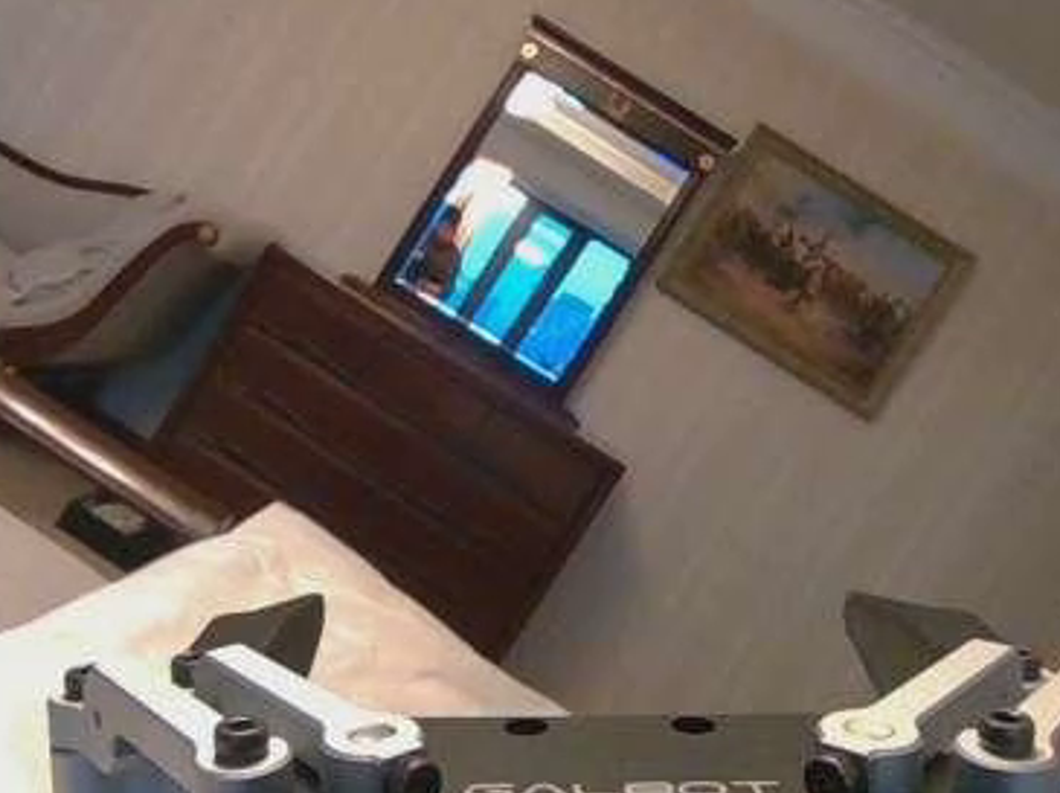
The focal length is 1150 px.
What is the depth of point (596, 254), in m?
3.55
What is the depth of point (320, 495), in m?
3.10
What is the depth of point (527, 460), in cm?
309.4
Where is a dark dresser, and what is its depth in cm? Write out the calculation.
Position in the image: (329, 405)
Edge pixels: (213, 348), (566, 555)
Size in pixels = sqrt((566 - 213)^2 + (555 - 348)^2) = 409 px
Real size ≈ 110.9 cm
Distance from the camera = focal length * real size / size in pixels = 1150 * 110.9 / 409 = 311.8 cm
